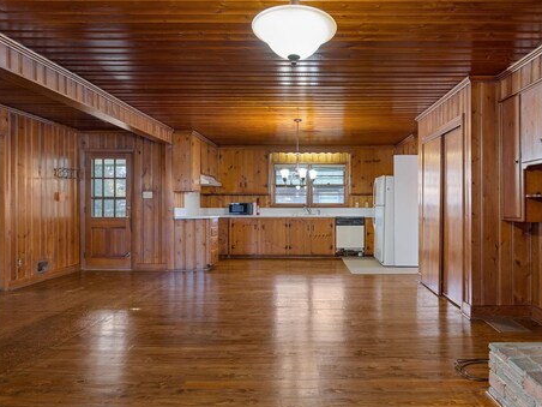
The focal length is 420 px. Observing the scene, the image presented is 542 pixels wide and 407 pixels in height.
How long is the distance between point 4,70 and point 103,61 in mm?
768

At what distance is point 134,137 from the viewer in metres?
7.51

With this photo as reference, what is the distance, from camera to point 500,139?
13.3ft

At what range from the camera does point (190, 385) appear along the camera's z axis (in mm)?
2743

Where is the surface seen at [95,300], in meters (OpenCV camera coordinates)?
(-2.06, 1.15, 5.19)

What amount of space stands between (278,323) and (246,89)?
98.9 inches

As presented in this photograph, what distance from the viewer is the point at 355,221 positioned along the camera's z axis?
352 inches

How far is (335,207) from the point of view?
9069 millimetres

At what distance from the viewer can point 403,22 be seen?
293cm

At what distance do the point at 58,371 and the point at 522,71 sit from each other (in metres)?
4.43

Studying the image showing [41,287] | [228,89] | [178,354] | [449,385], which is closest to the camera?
[449,385]

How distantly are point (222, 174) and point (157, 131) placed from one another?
2739 mm

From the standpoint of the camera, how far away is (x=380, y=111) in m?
5.66

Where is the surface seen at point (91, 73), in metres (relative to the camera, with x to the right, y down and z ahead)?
(-1.74, -1.26, 4.28)

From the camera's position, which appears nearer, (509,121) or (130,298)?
(509,121)

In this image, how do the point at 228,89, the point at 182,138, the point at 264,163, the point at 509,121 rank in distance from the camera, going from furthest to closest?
1. the point at 264,163
2. the point at 182,138
3. the point at 228,89
4. the point at 509,121

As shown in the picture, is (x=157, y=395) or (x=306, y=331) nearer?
(x=157, y=395)

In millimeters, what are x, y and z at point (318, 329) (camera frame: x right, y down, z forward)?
(436, 1143, 3833)

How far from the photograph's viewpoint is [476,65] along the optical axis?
3782 millimetres

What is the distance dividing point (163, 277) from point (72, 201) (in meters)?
2.08

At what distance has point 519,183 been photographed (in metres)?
3.75

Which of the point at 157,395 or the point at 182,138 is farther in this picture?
the point at 182,138

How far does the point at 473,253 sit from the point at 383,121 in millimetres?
2912
